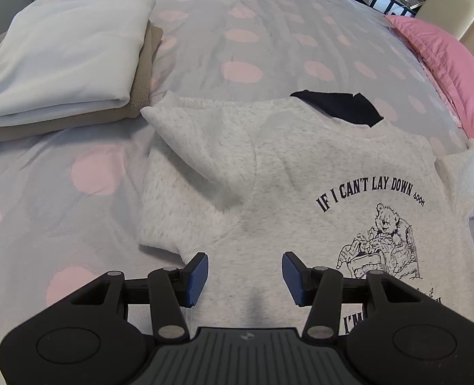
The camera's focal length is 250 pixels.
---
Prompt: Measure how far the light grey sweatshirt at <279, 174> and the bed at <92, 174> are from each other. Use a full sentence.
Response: The distance from the light grey sweatshirt at <279, 174> to the bed at <92, 174> is 21.1cm.

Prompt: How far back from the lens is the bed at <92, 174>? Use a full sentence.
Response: The camera is separated from the bed at <92, 174> by 26.0cm.

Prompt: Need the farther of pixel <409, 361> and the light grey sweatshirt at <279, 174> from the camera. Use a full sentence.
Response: In this photo, of pixel <409, 361> and the light grey sweatshirt at <279, 174>, the more distant one is the light grey sweatshirt at <279, 174>.

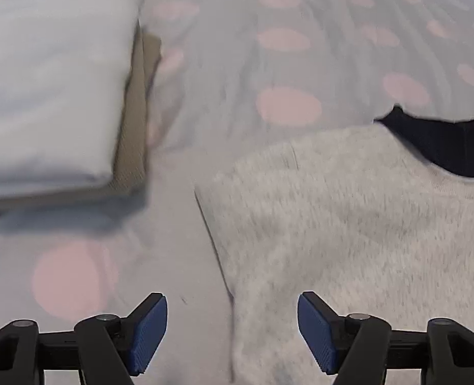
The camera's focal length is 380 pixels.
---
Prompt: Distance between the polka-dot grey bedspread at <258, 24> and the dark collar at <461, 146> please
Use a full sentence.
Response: The vector from the polka-dot grey bedspread at <258, 24> to the dark collar at <461, 146> has a length of 33.7cm.

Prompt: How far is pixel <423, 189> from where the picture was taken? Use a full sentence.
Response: As far as I can tell, pixel <423, 189> is 31.9cm from the camera.

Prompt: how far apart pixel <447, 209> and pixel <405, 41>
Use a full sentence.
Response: Measured in 3D, the distance from pixel <447, 209> to pixel <405, 41> is 37.8cm.

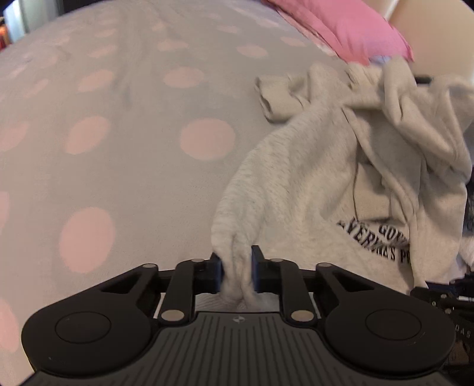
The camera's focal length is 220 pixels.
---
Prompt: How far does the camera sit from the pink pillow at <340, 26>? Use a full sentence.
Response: Relative to the camera, the pink pillow at <340, 26> sits at a depth of 48.8cm.

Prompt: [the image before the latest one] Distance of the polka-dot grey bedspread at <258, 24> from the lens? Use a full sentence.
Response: The estimated depth of the polka-dot grey bedspread at <258, 24> from the camera is 52.7cm.

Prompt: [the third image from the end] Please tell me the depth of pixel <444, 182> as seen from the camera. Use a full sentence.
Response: Looking through the camera, pixel <444, 182> is about 37.9cm away.

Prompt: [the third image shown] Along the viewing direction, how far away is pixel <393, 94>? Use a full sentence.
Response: The range from the camera to pixel <393, 94> is 18.0cm.

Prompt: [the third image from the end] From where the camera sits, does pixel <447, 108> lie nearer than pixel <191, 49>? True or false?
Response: False

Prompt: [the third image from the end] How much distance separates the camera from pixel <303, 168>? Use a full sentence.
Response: The distance between the lens and pixel <303, 168> is 27.6cm.

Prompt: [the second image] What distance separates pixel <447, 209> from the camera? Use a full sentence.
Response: Pixel <447, 209> lies at roughly 30.7cm from the camera.

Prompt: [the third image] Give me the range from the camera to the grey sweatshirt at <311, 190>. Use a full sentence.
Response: The depth of the grey sweatshirt at <311, 190> is 22.4cm.

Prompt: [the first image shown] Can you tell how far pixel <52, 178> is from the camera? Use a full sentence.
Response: The distance from the camera to pixel <52, 178> comes out to 24.6cm.

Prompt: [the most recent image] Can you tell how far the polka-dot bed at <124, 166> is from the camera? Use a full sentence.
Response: The polka-dot bed at <124, 166> has a depth from the camera of 23.7cm.

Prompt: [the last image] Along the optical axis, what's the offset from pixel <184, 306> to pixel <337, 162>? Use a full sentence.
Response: Pixel <337, 162> is more remote from the camera than pixel <184, 306> by 17.9cm.

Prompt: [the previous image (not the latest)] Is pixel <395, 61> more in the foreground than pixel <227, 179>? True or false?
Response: False

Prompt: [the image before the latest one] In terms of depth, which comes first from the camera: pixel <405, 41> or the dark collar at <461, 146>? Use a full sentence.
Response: Out of pixel <405, 41> and the dark collar at <461, 146>, closest to the camera is the dark collar at <461, 146>.

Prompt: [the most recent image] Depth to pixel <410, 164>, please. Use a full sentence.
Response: The depth of pixel <410, 164> is 20.9cm.

